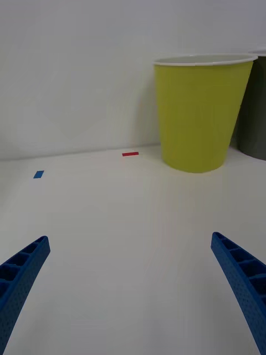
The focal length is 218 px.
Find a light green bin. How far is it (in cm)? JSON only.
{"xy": [200, 111], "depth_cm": 42.0}
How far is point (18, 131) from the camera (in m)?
0.60
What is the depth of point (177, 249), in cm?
31.4
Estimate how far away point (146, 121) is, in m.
0.61
